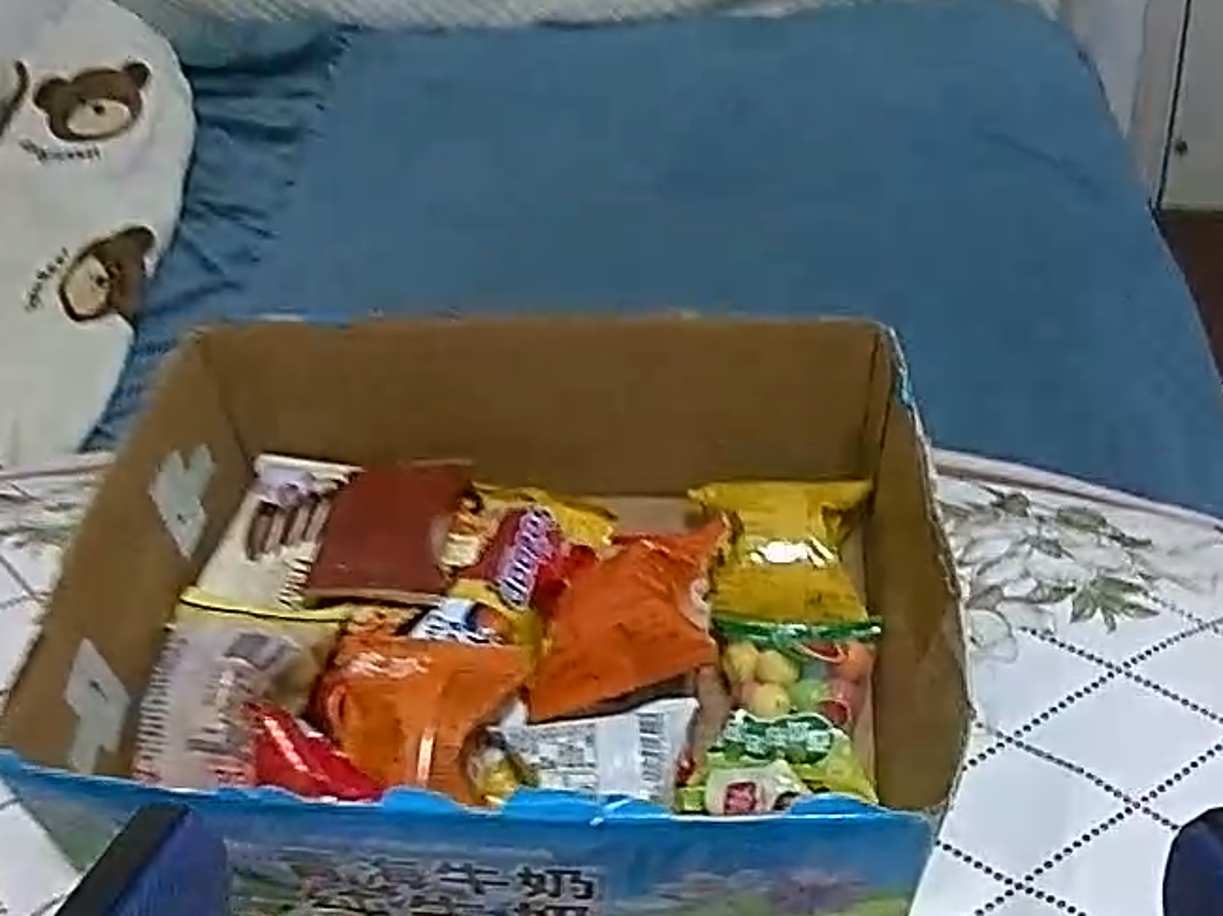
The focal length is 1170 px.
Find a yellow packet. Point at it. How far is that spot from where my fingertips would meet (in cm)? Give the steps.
Where the fingertips would meet: at (699, 809), depth ~ 12.9 cm
Yellow packet: at (778, 570), depth ~ 49.9 cm
Ahead = object depth - fingertip depth = 49.9 - 12.9 = 37.0 cm
Right of the fingertips ~ 3.7 cm
Down from the fingertips ~ -0.1 cm
Total distance = sqrt(ahead**2 + right**2 + down**2) = sqrt(37.0**2 + 3.7**2 + (-0.1)**2) = 37.2 cm
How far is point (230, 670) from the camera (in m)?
0.44
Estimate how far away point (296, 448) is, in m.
0.57
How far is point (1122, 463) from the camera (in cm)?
99.6
